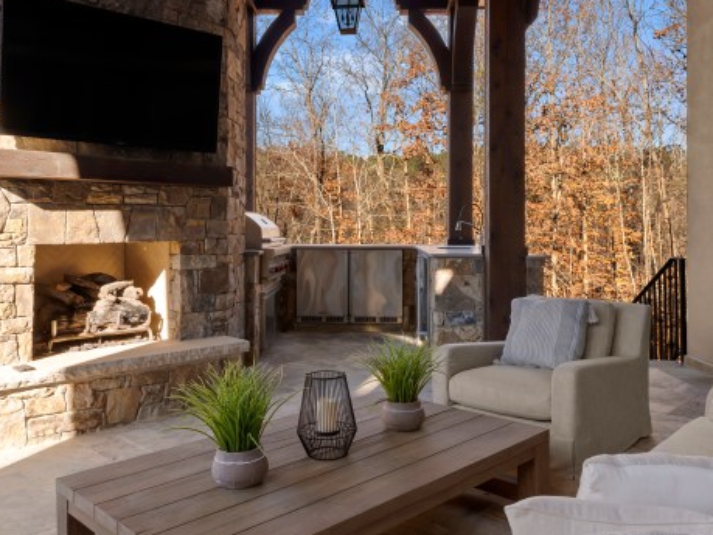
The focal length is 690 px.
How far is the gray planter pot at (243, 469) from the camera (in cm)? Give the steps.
Edges: (211, 469), (269, 469)
Real size ≈ 17.7 cm
Apparent size = 269 − 211 = 58 px
Depth = focal length × real size ÷ apparent size = 690 × 17.7 ÷ 58 = 210.6 cm
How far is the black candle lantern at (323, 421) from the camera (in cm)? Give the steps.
Edges: (327, 370), (326, 461)
Real size ≈ 31.0 cm
Apparent size = √((327 − 326)² + (461 − 370)²) = 91 px
Depth = focal length × real size ÷ apparent size = 690 × 31.0 ÷ 91 = 235.1 cm
